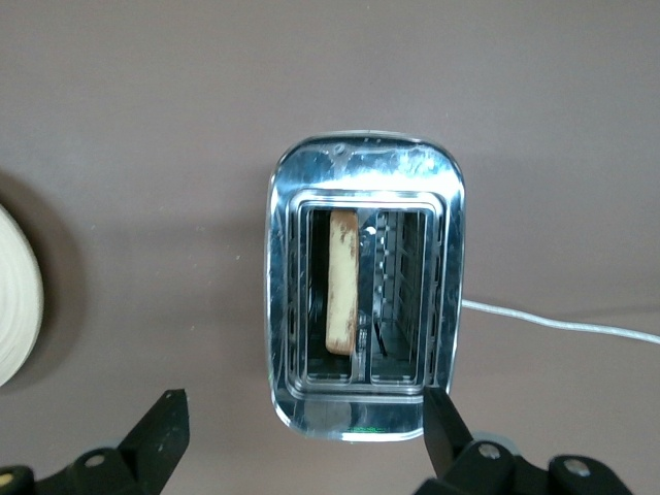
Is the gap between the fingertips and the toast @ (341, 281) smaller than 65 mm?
Nope.
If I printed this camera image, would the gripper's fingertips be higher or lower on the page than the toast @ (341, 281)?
Lower.
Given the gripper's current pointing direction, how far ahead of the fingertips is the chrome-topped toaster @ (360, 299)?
Roughly 151 mm.
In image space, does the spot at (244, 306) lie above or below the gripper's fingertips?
Above.
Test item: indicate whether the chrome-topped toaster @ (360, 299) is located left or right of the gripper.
Right.
